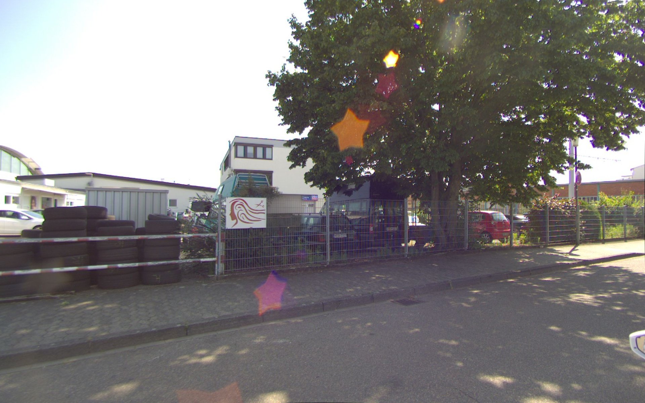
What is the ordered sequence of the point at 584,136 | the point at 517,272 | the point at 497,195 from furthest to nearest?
the point at 497,195 → the point at 584,136 → the point at 517,272

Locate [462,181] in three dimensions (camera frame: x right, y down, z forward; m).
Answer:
(4.82, -0.77, 11.60)

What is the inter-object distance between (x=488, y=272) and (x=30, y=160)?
72766 millimetres

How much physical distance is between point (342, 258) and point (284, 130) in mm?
5993

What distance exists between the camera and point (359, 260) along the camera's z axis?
8146mm

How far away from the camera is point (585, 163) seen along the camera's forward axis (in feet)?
35.4

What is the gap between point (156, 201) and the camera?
394 inches

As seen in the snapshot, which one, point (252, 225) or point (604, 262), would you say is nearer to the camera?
point (252, 225)

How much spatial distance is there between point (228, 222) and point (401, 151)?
6.19 metres

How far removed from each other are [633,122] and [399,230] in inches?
337

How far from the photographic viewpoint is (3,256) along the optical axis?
16.6 feet

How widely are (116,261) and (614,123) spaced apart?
1428cm

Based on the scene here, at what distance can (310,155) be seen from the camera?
13878 millimetres

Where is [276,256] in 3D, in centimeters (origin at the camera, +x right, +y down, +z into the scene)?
(-115, 120, 784)

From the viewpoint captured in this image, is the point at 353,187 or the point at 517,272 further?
the point at 353,187

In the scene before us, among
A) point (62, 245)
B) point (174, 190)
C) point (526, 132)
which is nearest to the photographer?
point (62, 245)

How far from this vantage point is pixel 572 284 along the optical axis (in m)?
6.62

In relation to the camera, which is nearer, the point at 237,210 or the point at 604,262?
the point at 237,210

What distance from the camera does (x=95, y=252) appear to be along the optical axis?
18.7 feet

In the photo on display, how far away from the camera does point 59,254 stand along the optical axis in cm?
536

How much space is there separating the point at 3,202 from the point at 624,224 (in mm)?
37266

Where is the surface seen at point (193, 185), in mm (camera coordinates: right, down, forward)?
(-16609, -2280, 41847)

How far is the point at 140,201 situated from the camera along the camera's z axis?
385 inches
